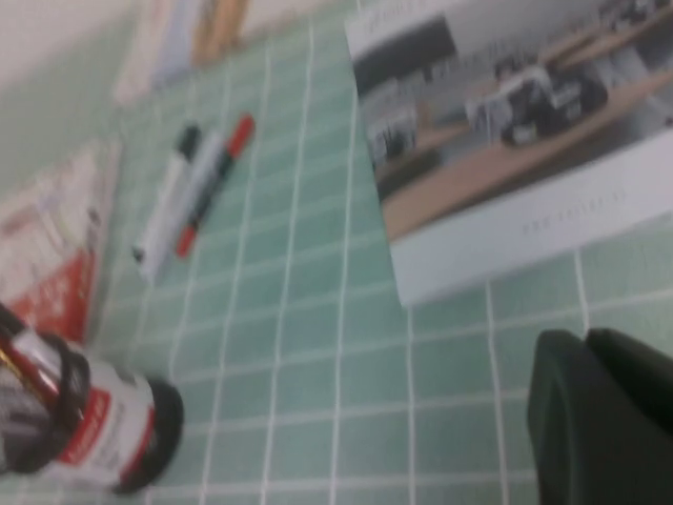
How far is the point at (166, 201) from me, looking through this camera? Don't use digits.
fifty-two centimetres
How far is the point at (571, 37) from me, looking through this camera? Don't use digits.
thirty-nine centimetres
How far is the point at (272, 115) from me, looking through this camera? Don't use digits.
fifty-two centimetres
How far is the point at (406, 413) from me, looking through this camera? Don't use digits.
thirty-four centimetres
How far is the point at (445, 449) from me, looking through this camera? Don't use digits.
thirty-two centimetres
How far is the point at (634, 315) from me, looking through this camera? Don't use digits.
twenty-nine centimetres
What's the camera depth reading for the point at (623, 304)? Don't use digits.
thirty centimetres
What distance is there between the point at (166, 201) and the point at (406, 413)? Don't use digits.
twenty-eight centimetres
